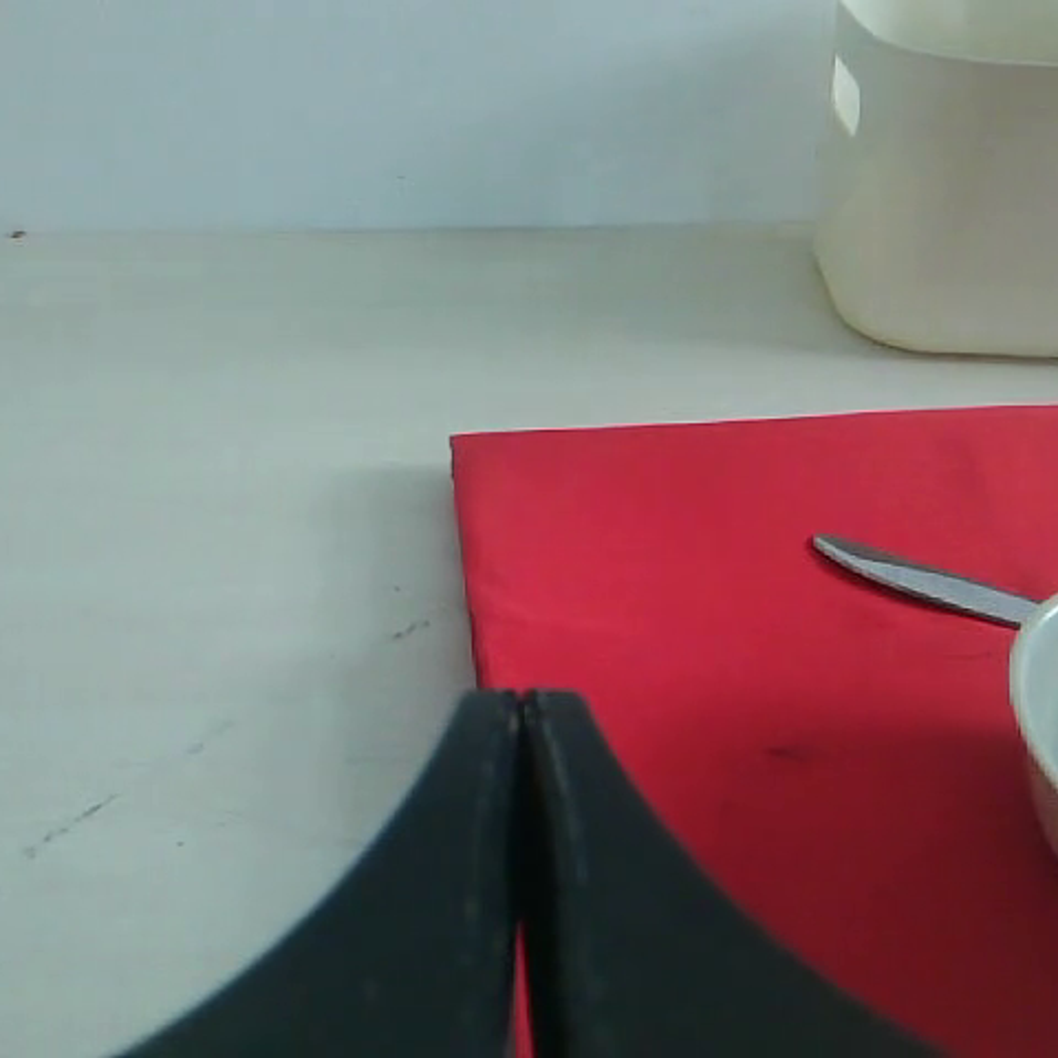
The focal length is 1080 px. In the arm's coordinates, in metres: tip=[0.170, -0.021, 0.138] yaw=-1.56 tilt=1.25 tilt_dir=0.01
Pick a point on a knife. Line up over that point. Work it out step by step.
Knife: pixel (944, 589)
Where the gripper would land: below the picture
Gap right in the picture ≈ 0.141 m
Gap up in the picture ≈ 0.187 m
Picture right, in the arm's axes = (cos(yaw), sin(yaw)) = (cos(-1.56), sin(-1.56)) = (0.011, -1.000)
Picture up, in the arm's axes = (-sin(yaw), cos(yaw)) = (1.000, 0.011)
Move = gap right × picture right + gap up × picture up = 0.141 × (0.011, -1.000) + 0.187 × (1.000, 0.011) = (0.189, -0.139) m
Goal = tip + move = (0.170, -0.021) + (0.189, -0.139) = (0.359, -0.160) m
Length of the move = √(0.189² + (-0.139)²) = 0.235 m
Lined up before the move (within 0.02 m)? 0.235 ≥ 0.02, so no
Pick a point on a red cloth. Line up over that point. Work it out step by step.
Red cloth: pixel (812, 726)
Where the gripper would land: below the picture
Gap right in the picture ≈ 0.086 m
Gap up in the picture ≈ 0.133 m
Picture right, in the arm's axes = (cos(yaw), sin(yaw)) = (cos(-1.56), sin(-1.56)) = (0.011, -1.000)
Picture up, in the arm's axes = (-sin(yaw), cos(yaw)) = (1.000, 0.011)
Move = gap right × picture right + gap up × picture up = 0.086 × (0.011, -1.000) + 0.133 × (1.000, 0.011) = (0.134, -0.085) m
Goal = tip + move = (0.170, -0.021) + (0.134, -0.085) = (0.304, -0.106) m
Length of the move = √(0.134² + (-0.085)²) = 0.159 m
Lined up before the move (within 0.02 m)? 0.159 ≥ 0.02, so no
